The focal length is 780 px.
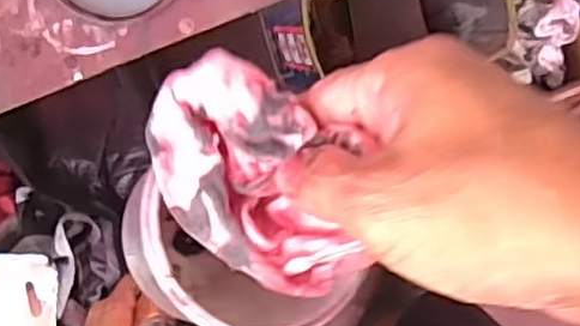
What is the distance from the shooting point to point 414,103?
23.6 centimetres

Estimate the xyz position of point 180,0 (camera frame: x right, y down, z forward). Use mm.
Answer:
(-81, -120, 573)

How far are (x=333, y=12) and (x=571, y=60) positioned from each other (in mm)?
489

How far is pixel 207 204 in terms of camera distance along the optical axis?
0.969ft

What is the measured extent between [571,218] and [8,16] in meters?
0.468

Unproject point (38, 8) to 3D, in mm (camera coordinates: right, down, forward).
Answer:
(-183, -112, 562)

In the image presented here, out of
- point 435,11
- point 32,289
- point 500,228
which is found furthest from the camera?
point 435,11

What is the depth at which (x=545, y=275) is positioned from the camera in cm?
21.0

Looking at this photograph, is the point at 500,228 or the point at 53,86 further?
the point at 53,86

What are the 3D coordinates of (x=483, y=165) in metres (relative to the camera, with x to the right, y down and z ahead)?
(0.052, 0.001, 0.213)

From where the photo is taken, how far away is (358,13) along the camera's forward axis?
775 mm

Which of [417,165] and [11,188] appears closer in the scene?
[417,165]

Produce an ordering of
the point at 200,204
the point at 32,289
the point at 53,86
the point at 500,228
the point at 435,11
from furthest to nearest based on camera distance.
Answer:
the point at 435,11
the point at 32,289
the point at 53,86
the point at 200,204
the point at 500,228

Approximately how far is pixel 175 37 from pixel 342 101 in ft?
1.058

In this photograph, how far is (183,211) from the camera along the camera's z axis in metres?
0.301

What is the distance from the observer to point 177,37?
0.575m

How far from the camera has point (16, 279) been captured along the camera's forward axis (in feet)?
2.311

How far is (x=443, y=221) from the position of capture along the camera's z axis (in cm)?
21.7

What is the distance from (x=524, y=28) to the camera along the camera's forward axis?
107.7 centimetres

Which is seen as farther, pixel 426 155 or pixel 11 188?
pixel 11 188

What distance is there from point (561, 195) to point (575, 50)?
961mm
